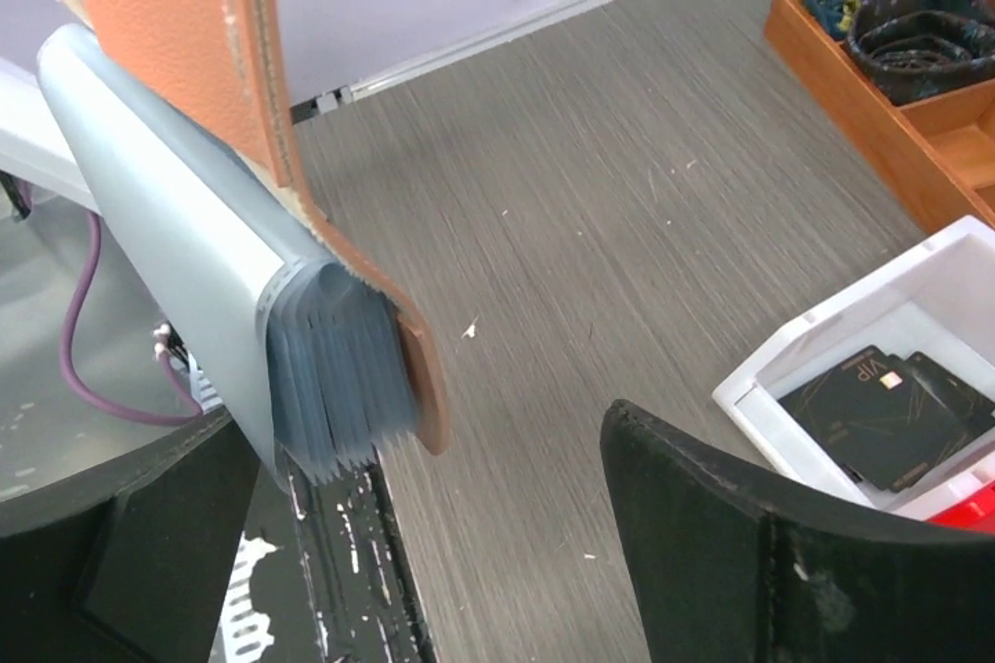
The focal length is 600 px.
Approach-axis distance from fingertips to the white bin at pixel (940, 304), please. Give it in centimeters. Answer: About 19cm, forward only.
